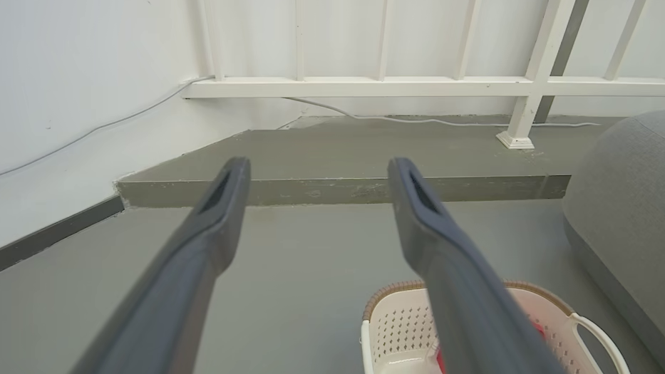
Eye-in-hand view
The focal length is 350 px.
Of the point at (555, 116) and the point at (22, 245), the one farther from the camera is the point at (555, 116).
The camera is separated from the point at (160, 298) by 0.066 metres.
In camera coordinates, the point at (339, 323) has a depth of 0.616 metres.
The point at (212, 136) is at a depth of 0.909 metres.
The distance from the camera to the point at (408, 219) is 0.092 metres.
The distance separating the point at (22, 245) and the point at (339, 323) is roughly 0.649 metres.
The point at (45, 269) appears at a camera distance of 0.658 metres.
